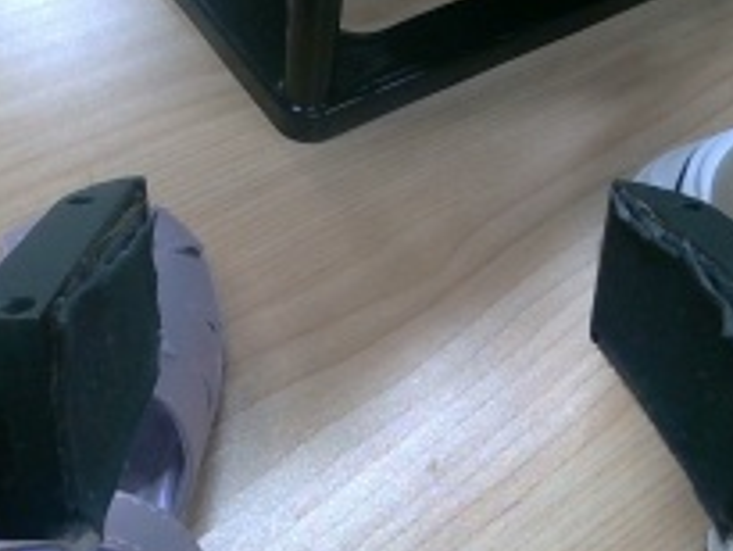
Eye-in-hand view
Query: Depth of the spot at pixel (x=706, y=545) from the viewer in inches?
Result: 8.2in
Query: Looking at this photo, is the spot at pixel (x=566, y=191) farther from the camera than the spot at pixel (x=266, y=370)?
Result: Yes
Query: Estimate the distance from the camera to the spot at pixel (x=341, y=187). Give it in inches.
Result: 10.1in
